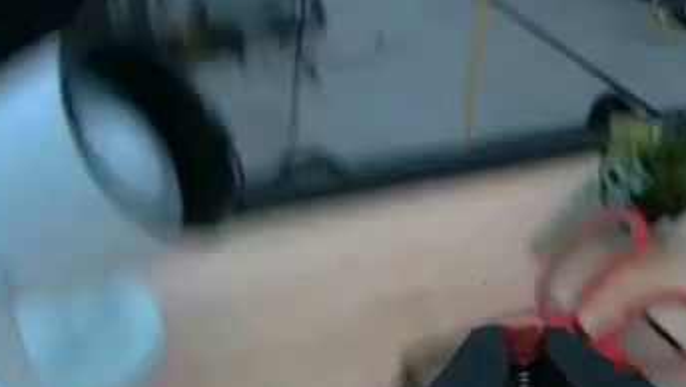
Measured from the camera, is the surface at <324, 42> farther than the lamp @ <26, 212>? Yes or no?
yes
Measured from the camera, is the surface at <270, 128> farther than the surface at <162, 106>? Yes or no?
yes
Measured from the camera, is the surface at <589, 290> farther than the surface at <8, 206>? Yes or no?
yes
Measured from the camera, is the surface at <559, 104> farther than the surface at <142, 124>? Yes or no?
yes
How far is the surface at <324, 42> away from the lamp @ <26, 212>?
~106.9 inches
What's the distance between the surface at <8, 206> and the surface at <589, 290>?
~15.7 inches
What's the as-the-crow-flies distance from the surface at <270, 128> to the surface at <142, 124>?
~77.3 inches
